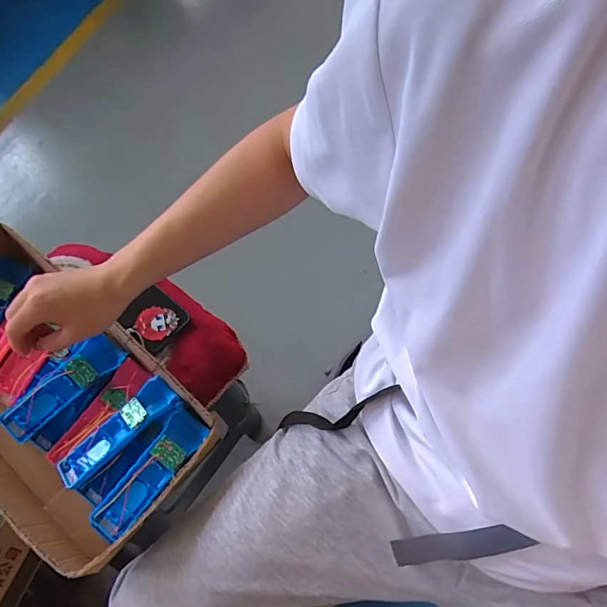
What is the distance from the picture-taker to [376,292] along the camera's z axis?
1.082 m

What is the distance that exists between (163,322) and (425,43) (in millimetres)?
517

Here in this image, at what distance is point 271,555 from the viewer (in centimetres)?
44.8

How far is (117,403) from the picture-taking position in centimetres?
54.7

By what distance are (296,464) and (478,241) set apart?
12.79 inches

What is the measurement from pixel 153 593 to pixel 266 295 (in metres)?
0.634

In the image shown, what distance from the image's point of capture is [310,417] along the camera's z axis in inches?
19.91

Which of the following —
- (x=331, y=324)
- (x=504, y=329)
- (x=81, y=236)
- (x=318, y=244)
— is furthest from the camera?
(x=81, y=236)

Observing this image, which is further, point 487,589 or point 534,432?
point 487,589

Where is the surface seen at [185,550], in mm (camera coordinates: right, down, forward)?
(-131, 274, 469)

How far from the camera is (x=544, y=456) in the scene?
1.038 ft

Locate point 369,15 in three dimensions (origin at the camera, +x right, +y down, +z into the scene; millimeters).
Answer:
(27, -121, 213)

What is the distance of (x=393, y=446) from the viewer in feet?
1.406

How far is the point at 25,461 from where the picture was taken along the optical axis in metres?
0.545

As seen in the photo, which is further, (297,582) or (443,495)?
(297,582)

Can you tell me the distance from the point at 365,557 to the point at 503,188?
39.1 cm

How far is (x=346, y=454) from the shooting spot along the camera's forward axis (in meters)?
0.456

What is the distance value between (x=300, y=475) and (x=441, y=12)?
1.318 feet

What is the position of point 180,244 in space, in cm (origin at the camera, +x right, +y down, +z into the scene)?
(-12.1, -5.6, 44.7)

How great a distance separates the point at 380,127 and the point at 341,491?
34.6 cm

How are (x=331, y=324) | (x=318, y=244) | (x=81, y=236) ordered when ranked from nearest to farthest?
(x=318, y=244) → (x=331, y=324) → (x=81, y=236)

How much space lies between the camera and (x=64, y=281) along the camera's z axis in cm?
42.8

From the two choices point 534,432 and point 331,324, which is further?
point 331,324
